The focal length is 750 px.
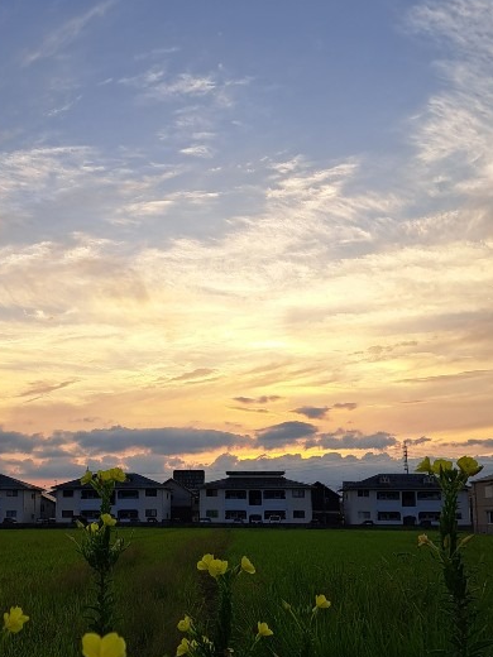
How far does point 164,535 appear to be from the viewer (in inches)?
1876

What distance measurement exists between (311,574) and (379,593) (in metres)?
3.66

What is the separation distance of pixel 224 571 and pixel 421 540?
0.91 meters

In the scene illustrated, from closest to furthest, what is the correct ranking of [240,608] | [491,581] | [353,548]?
[240,608] < [491,581] < [353,548]

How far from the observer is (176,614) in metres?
9.38

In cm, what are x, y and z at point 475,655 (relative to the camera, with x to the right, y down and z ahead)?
(98, 140, 318)

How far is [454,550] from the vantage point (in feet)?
10.3

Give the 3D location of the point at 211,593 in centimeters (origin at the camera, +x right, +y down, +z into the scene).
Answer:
(-61, 470, 1283)

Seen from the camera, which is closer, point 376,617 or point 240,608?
point 376,617

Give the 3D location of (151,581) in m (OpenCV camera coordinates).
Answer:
(-1.83, 4.91, 13.93)

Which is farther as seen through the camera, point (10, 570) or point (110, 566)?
point (10, 570)

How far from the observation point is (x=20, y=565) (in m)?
18.9

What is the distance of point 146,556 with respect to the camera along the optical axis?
24480 millimetres

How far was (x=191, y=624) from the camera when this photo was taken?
354 cm

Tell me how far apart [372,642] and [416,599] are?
405 cm

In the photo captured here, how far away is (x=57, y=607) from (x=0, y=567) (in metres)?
9.11

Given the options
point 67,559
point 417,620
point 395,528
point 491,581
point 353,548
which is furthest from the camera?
point 395,528

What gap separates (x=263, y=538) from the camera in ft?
129

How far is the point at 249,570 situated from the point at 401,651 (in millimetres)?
2626

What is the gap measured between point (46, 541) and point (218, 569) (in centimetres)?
3639

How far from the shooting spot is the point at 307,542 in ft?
111

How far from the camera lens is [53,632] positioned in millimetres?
8029

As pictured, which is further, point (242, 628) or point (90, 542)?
point (242, 628)
